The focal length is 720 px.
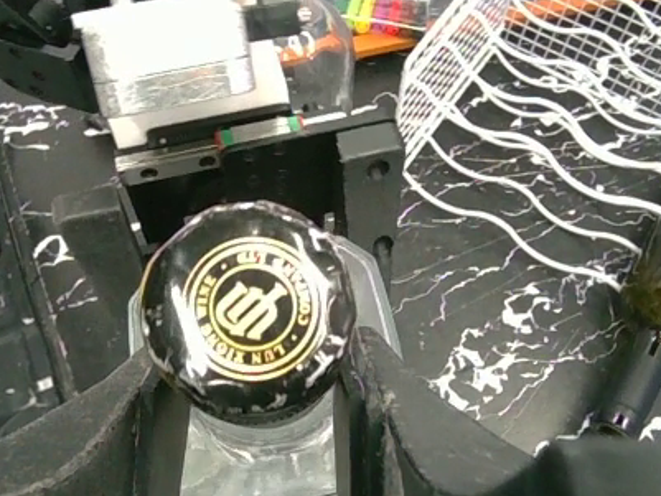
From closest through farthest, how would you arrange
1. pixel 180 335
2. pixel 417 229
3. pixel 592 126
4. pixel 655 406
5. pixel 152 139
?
pixel 180 335, pixel 152 139, pixel 655 406, pixel 417 229, pixel 592 126

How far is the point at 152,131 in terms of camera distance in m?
0.229

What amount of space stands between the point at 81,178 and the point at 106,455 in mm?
548

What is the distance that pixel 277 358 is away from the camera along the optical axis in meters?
0.113

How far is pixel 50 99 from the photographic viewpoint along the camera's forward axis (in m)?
0.328

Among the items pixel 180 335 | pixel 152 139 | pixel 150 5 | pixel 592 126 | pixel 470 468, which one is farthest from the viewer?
pixel 592 126

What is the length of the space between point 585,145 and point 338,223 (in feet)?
1.399

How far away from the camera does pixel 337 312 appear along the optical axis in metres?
0.116

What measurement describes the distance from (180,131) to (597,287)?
419mm

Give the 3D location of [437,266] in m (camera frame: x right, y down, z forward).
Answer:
(0.083, 0.014, 0.562)

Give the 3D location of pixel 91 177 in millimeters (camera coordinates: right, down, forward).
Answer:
(-201, -59, 592)

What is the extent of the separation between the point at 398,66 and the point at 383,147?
447mm

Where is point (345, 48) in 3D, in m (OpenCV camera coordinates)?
(0.010, -0.138, 0.498)

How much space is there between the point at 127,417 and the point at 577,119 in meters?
0.614

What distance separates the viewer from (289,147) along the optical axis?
23.8 centimetres

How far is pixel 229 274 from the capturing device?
0.381 ft

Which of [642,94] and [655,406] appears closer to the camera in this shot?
[655,406]

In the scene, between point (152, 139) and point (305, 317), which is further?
point (152, 139)

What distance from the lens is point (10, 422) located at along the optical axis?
489 millimetres

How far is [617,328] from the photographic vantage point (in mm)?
542

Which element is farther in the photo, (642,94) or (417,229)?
(642,94)

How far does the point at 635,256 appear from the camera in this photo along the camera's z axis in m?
0.571

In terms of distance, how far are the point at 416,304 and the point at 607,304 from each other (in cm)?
14.6
